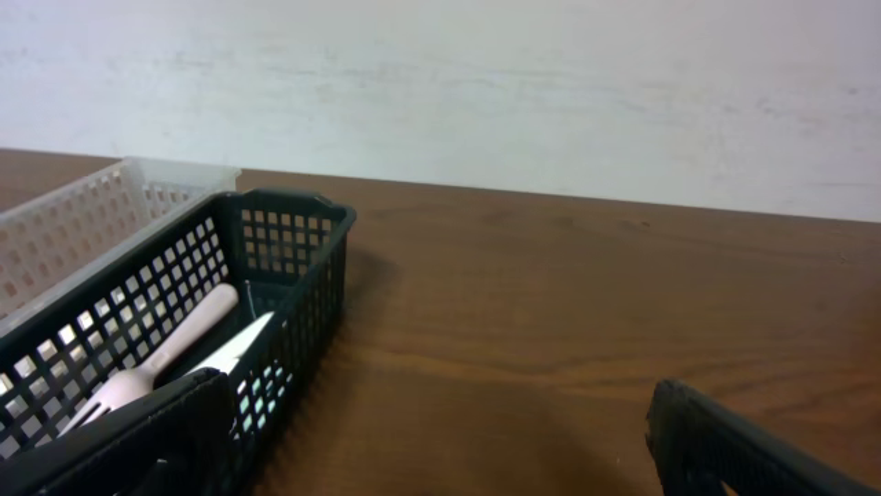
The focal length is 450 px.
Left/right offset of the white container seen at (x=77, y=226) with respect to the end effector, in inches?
For the white container seen at (x=77, y=226): 12 inches left.
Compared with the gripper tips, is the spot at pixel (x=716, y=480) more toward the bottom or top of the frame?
The spot at pixel (x=716, y=480) is closer to the bottom edge than the gripper tips.
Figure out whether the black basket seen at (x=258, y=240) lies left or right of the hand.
Left, no doubt.
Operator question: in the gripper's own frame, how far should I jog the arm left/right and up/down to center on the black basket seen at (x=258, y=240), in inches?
Aligning the claw with the black basket seen at (x=258, y=240) in the gripper's own frame takes 6 inches left and 3 inches down.
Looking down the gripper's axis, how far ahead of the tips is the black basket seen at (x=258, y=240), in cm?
28 centimetres along the approach axis.
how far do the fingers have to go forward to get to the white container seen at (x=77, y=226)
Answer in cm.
Something like 26 centimetres.
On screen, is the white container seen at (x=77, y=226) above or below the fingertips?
In the photo, the white container seen at (x=77, y=226) is above the fingertips.
